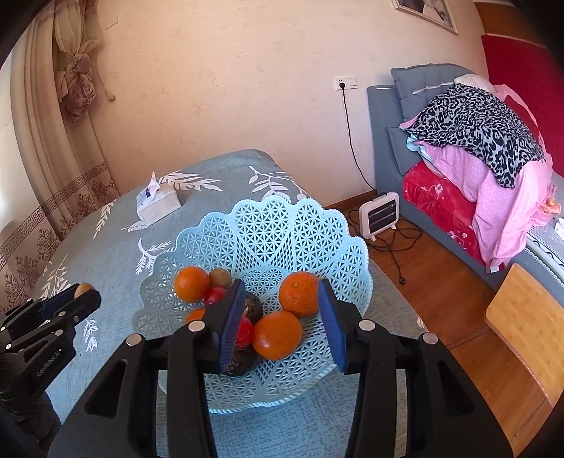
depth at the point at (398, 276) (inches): 40.1
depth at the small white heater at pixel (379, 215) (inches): 47.2
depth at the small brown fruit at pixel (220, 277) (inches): 8.3
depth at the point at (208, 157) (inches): 44.6
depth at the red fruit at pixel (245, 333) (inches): 5.5
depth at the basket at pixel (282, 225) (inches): 9.4
